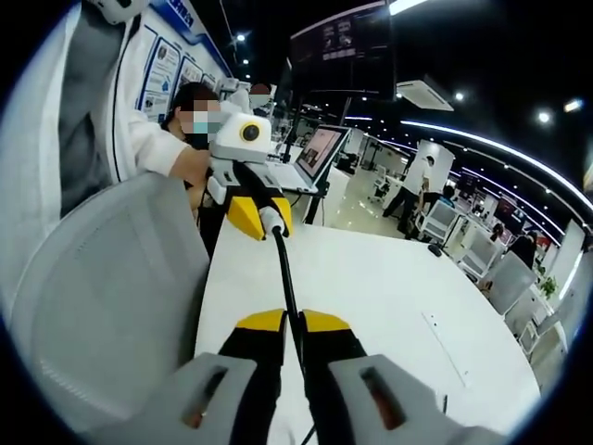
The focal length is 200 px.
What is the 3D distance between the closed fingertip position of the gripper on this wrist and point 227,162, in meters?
0.196

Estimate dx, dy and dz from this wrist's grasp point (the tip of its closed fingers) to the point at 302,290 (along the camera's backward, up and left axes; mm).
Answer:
(-315, -97, -13)

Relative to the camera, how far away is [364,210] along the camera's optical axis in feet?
12.172

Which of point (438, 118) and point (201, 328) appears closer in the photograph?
point (201, 328)

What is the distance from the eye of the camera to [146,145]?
0.239 meters

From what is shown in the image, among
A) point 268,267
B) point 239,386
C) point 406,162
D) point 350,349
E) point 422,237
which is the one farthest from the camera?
point 406,162

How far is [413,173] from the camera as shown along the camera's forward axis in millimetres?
3065

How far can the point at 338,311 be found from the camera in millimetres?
402

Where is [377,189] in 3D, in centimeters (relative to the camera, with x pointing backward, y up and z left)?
(-431.3, 80.1, -195.5)

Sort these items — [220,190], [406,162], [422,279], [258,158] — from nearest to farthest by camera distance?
[220,190]
[258,158]
[422,279]
[406,162]

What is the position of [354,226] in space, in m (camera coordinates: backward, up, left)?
(-2.869, -0.052, -0.894)

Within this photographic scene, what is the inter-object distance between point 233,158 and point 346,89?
534 millimetres

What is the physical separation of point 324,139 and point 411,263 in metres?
0.620

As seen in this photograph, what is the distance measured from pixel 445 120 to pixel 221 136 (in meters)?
4.943

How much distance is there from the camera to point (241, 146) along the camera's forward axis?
23.4 cm

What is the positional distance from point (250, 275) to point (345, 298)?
0.776 ft

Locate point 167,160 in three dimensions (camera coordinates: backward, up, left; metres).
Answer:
(-0.263, 0.104, 0.214)

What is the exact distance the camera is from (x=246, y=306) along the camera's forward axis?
1.170 feet

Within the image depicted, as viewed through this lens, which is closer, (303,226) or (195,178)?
(195,178)

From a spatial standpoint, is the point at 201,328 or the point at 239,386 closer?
the point at 239,386

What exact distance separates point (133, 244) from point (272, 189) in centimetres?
22.1

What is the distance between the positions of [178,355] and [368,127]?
603.5cm

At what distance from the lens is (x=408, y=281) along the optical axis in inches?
22.65

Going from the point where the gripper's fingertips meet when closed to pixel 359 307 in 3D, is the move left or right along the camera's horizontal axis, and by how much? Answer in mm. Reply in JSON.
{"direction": "right", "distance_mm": 154}

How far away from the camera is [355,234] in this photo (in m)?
0.804

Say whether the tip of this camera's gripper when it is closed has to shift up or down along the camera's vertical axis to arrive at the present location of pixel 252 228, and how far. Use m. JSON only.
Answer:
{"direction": "up", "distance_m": 0.057}

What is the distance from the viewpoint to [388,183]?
13.149 feet
